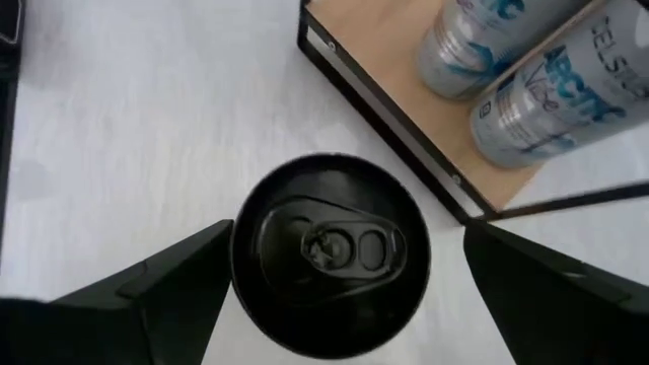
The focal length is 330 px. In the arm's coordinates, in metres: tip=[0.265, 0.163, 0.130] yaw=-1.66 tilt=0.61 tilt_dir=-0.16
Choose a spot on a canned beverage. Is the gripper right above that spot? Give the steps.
Canned beverage: at (330, 252)
Going straight down, the gripper lands at: (355, 239)
Offset right in the image ≈ -0.011 m
Offset up in the image ≈ -0.005 m
Image right, in the arm's axes = (cos(yaw), sin(yaw)) = (cos(-1.66), sin(-1.66)) = (-0.089, -0.996)
Image up, in the arm's axes = (-sin(yaw), cos(yaw)) = (0.996, -0.089)
Move = offset right · image right + offset up · image up = -0.011 · (-0.089, -0.996) + (-0.005) · (0.996, -0.089) = (-0.004, 0.011) m
New position = tip + move = (0.265, 0.163) + (-0.004, 0.011) = (0.261, 0.174) m
Length of the move = √((-0.004)² + 0.011²) = 0.012 m
Lined up (within 0.02 m)? 0.012 < 0.02, so yes
